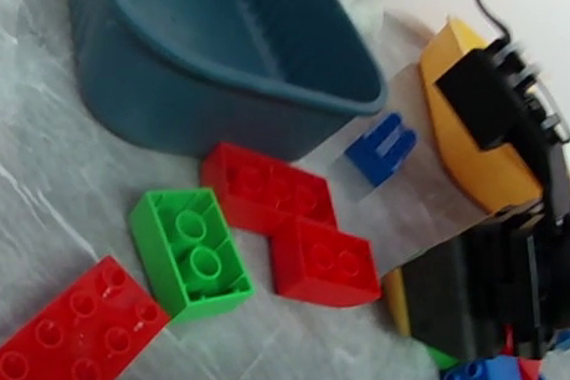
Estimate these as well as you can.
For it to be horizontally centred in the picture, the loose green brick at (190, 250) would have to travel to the right.
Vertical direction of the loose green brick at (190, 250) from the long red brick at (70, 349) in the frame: up
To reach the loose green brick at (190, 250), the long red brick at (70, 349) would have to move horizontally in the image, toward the right.
